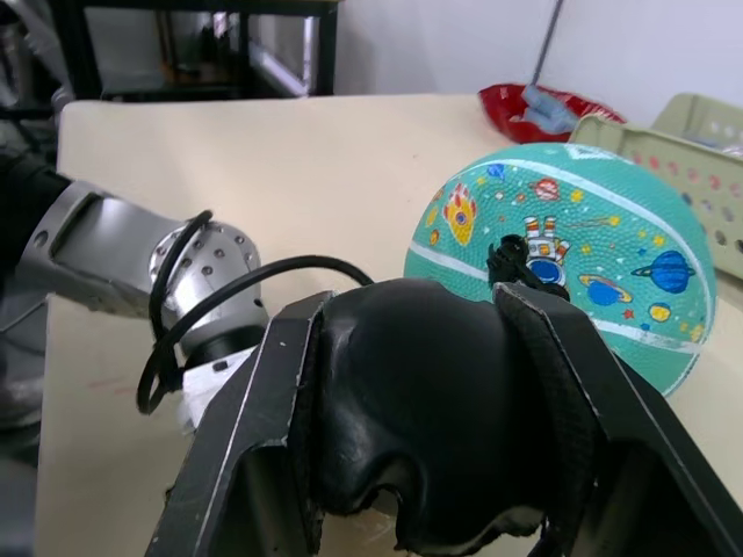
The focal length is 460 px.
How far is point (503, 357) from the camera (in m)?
0.075
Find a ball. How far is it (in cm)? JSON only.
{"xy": [610, 232], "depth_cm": 20.6}
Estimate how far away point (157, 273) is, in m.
0.236
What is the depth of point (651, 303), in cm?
20.2
